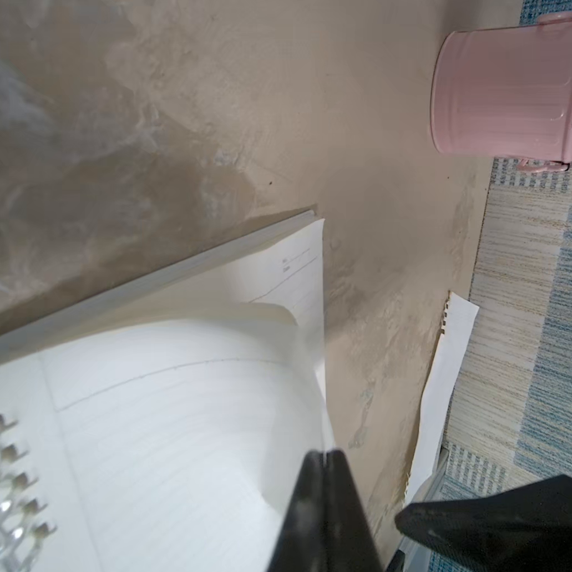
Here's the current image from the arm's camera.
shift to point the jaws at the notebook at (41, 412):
7.9cm to the left; 0.7cm up
